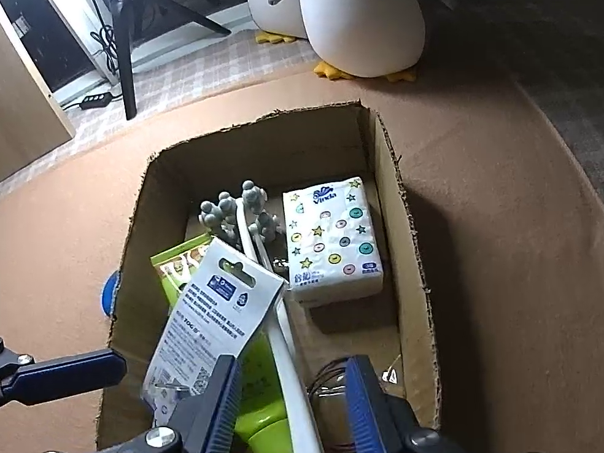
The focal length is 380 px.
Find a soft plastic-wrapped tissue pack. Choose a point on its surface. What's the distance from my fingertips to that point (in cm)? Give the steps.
Where the fingertips would meet: at (294, 375), depth ~ 12.9 cm
Soft plastic-wrapped tissue pack: at (332, 248), depth ~ 22.0 cm
Ahead = object depth - fingertip depth = 22.0 - 12.9 = 9.1 cm
Right of the fingertips ~ 2.3 cm
Down from the fingertips ~ -4.9 cm
Total distance = sqrt(ahead**2 + right**2 + down**2) = sqrt(9.1**2 + 2.3**2 + (-4.9)**2) = 10.6 cm
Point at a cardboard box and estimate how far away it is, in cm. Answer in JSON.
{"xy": [298, 148], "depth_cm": 26.6}
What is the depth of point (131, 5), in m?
0.350
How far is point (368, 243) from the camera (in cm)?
21.6
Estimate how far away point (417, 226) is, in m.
0.253
